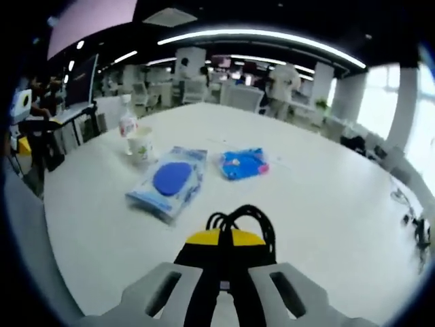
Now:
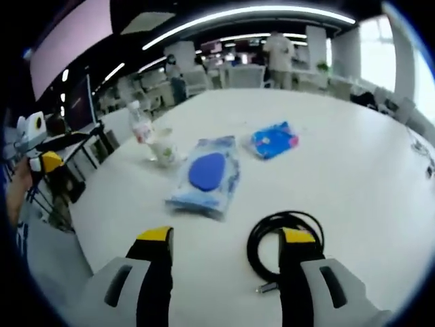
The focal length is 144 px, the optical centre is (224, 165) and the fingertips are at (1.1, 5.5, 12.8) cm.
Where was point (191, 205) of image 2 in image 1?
[146, 204]
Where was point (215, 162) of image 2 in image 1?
[181, 171]
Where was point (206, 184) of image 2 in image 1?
[166, 189]
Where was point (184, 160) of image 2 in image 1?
[155, 161]
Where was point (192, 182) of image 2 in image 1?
[154, 184]
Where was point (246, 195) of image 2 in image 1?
[200, 208]
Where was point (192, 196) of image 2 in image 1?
[150, 196]
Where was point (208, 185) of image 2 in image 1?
[167, 190]
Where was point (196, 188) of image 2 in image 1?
[156, 189]
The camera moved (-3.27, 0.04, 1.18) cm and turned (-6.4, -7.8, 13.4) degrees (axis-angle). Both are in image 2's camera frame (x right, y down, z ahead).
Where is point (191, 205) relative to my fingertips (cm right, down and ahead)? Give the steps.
In image 1: (146, 204)
Lens distortion: too large to triangulate
Estimated depth ≈ 22.4 cm
Right of the camera ≈ -5.4 cm
Down from the camera ≈ 6.5 cm
From the fingertips = (right, down, depth) - fingertips = (-5.4, 6.5, 22.4) - (1.1, 5.5, 12.8) = (-6.5, 1.0, 9.6) cm
Is that point where the fingertips would close? no
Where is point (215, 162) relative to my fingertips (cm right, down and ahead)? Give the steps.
In image 1: (181, 171)
Lens distortion: too large to triangulate
Estimated depth ≈ 31.4 cm
Right of the camera ≈ -1.9 cm
Down from the camera ≈ -0.8 cm
From the fingertips = (right, down, depth) - fingertips = (-1.9, -0.8, 31.4) - (1.1, 5.5, 12.8) = (-3.0, -6.3, 18.6) cm
Is that point where the fingertips would close? no
